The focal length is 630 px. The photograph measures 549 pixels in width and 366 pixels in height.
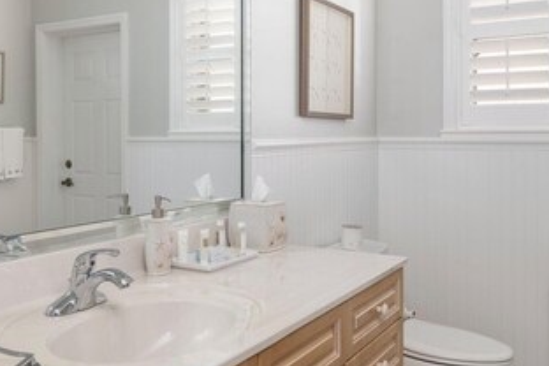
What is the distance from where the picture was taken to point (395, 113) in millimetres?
3454

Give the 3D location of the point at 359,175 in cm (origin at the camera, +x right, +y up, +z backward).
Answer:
(43, 5, -327)

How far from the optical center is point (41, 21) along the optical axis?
1.51 meters

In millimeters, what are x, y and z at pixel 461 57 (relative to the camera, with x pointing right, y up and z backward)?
(953, 649, -3251)

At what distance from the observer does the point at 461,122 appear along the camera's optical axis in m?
3.29

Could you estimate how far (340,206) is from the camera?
120 inches

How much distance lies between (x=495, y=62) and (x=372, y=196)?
0.92 metres

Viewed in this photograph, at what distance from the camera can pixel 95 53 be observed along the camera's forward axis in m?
1.72

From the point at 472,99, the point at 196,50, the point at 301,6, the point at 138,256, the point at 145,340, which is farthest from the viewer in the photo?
the point at 472,99

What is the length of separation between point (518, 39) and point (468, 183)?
75 centimetres

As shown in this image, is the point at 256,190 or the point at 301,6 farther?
the point at 301,6

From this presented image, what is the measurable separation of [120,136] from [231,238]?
0.54 metres

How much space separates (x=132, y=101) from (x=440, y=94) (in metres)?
1.95

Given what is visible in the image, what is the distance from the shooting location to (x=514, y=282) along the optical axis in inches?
127

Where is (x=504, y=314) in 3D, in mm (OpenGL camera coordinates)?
(1130, -642, -3257)

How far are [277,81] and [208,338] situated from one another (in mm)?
1302

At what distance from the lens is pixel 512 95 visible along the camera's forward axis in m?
3.15

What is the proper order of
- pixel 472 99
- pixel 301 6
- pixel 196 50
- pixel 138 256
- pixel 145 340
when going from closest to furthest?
pixel 145 340 → pixel 138 256 → pixel 196 50 → pixel 301 6 → pixel 472 99

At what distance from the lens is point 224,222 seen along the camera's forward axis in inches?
84.0

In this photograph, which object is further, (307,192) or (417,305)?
(417,305)

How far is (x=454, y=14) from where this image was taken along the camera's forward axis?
10.7 feet

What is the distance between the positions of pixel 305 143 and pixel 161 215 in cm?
99

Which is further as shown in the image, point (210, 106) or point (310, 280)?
point (210, 106)
